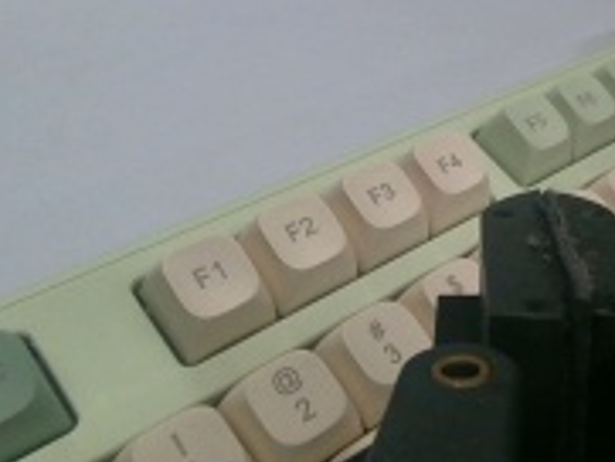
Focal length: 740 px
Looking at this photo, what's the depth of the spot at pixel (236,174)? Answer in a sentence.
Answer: The camera sees the spot at pixel (236,174) at a depth of 19.9 cm.
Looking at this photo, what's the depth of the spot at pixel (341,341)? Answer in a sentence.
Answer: The camera sees the spot at pixel (341,341) at a depth of 12.5 cm.
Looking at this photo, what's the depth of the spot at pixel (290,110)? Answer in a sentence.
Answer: The camera sees the spot at pixel (290,110) at a depth of 21.8 cm.
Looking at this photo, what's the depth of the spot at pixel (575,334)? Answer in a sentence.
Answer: The camera sees the spot at pixel (575,334) at a depth of 6.9 cm.
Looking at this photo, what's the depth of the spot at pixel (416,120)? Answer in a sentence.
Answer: The camera sees the spot at pixel (416,120) at a depth of 22.0 cm.
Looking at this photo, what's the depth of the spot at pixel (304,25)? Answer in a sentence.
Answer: The camera sees the spot at pixel (304,25) at a depth of 24.8 cm.
